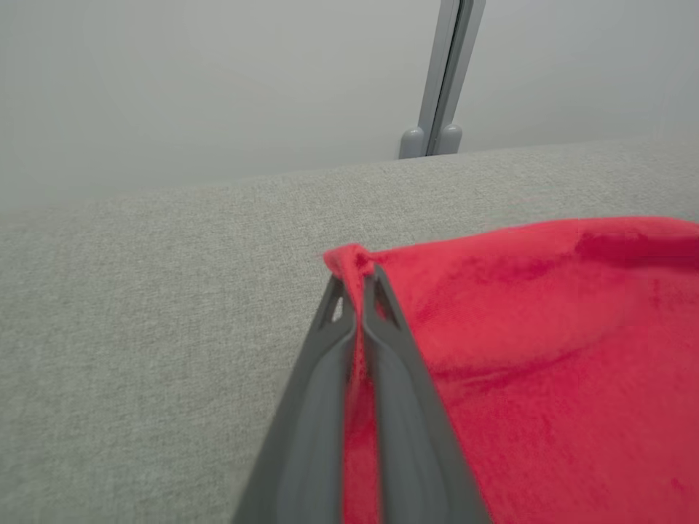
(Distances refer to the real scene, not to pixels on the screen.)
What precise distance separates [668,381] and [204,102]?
54.0 centimetres

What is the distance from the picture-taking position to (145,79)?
1.448 ft

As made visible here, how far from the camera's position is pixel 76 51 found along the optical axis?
40.4 cm

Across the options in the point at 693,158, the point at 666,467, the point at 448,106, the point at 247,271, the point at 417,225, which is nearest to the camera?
the point at 666,467

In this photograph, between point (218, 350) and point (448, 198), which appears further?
point (448, 198)

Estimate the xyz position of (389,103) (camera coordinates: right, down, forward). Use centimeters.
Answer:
(6.1, -23.9, 52.6)

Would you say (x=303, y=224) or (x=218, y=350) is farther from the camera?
(x=303, y=224)

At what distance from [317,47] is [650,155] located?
397 millimetres

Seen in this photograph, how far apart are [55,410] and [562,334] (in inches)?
8.82

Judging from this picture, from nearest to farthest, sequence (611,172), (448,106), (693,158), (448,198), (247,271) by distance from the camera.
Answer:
(247,271) < (448,198) < (611,172) < (693,158) < (448,106)

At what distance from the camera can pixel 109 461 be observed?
137mm

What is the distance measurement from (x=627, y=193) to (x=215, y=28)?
0.463m

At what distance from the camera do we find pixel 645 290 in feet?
0.610

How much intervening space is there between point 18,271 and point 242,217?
12.8 cm

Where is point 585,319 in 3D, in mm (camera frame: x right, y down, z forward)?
(117, 29, 170)

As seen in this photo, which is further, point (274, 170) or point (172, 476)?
point (274, 170)

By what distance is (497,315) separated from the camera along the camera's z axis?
0.531ft

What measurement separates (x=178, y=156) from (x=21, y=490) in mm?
479

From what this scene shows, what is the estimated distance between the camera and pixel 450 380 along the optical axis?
0.480 ft

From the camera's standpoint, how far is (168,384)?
15.7 centimetres

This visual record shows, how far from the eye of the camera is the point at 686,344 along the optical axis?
0.545 ft

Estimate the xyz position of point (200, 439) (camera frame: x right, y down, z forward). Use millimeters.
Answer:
(-58, 69, 142)

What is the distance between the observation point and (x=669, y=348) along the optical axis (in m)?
0.164
